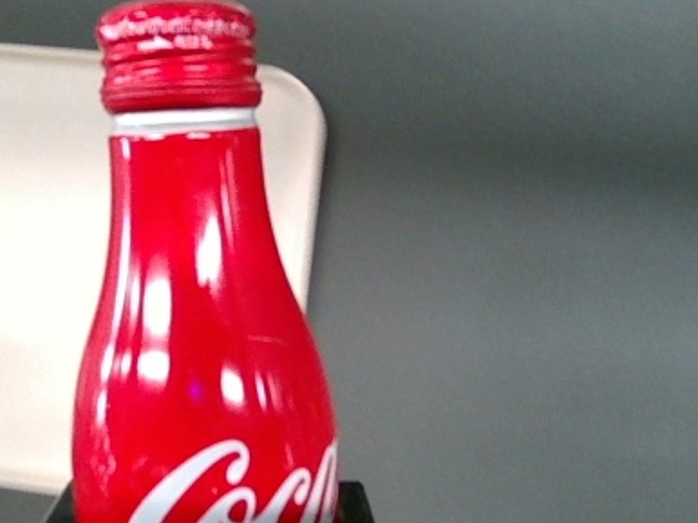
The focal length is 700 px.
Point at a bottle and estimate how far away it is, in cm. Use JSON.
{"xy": [203, 420], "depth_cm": 10.9}
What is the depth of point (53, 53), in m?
0.421
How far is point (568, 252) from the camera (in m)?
0.404
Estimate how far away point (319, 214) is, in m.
0.418
